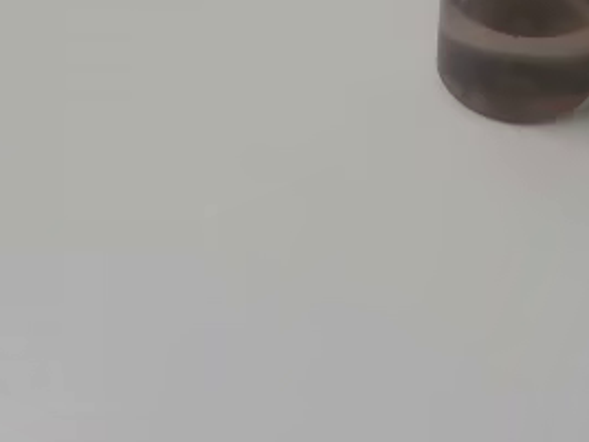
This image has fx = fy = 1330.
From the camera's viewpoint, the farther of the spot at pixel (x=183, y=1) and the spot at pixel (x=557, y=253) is the spot at pixel (x=183, y=1).
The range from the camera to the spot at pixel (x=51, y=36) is 0.54 m.
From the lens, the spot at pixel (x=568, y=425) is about 0.43 m away.
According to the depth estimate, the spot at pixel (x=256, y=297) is 0.46 m from the camera.
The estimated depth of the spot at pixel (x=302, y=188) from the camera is 0.49 m.
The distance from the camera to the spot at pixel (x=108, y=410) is 0.43 m.
